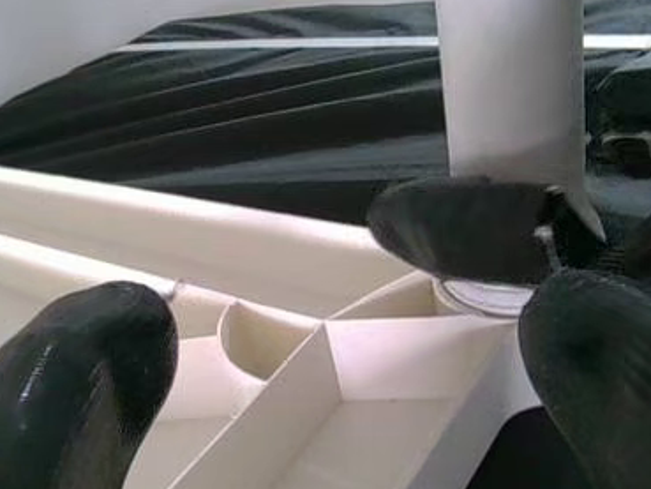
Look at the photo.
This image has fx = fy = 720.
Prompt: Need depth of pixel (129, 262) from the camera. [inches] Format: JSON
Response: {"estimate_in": 13.1}

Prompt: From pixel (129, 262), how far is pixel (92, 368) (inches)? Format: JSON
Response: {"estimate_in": 10.5}

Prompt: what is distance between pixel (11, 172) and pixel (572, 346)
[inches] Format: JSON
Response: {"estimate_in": 15.3}

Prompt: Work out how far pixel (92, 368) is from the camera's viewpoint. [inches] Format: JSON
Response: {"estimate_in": 2.9}

